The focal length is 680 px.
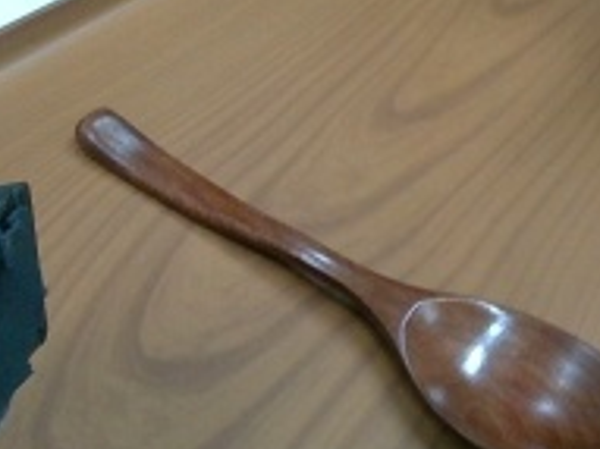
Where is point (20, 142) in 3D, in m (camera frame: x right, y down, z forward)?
(-0.088, -0.026, 0.213)

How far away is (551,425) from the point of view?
0.161 metres

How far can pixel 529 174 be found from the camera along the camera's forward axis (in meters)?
0.231

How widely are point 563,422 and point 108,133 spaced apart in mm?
152

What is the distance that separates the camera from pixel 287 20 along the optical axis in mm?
273

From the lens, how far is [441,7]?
0.957ft

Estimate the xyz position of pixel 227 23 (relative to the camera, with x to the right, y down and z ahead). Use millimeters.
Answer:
(-29, -80, 267)

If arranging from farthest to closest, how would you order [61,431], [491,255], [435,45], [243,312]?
[435,45], [491,255], [243,312], [61,431]

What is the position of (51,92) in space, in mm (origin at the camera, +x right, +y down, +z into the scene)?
(-84, -45, 230)

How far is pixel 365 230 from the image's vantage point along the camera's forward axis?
0.207 m

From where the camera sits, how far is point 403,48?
0.269m

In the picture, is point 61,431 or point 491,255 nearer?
point 61,431

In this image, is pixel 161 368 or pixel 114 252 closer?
pixel 161 368

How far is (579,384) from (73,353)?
0.406 ft

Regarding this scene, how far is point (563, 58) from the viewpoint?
0.915 ft

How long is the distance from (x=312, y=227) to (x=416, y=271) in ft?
0.109

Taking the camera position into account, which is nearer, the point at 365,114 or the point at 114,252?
the point at 114,252

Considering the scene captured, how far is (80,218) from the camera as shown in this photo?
197 mm

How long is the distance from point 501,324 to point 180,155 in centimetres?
11.0

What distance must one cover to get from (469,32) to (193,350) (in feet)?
0.606

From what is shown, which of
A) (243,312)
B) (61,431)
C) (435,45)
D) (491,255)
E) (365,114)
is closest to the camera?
(61,431)

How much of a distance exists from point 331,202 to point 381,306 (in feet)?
0.142

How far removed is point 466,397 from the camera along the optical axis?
16.7cm
